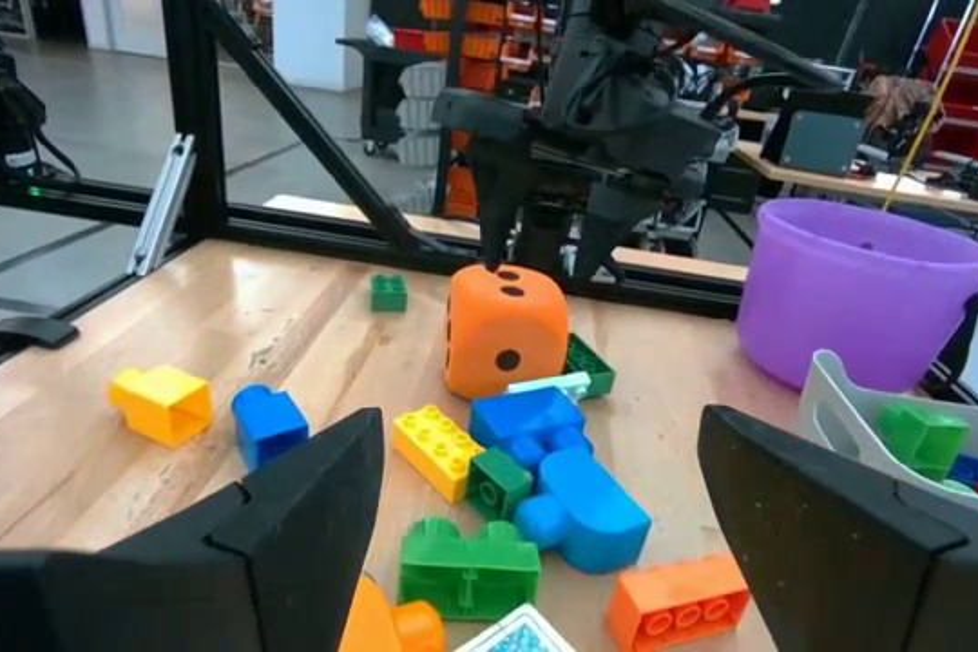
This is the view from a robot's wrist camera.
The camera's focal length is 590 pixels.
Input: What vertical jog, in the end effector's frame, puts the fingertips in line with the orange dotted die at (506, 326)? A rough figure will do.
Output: 8 cm down
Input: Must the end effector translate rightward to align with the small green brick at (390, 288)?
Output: No
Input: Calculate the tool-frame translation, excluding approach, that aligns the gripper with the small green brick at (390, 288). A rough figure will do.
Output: 9 cm left, 10 cm down
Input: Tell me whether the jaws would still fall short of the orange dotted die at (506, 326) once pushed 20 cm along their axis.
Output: Yes
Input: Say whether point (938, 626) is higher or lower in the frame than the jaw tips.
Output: Lower
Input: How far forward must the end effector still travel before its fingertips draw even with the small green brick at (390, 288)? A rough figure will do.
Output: 41 cm
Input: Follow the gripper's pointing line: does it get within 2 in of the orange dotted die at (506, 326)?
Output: No
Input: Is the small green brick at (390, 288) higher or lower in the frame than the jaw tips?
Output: Higher
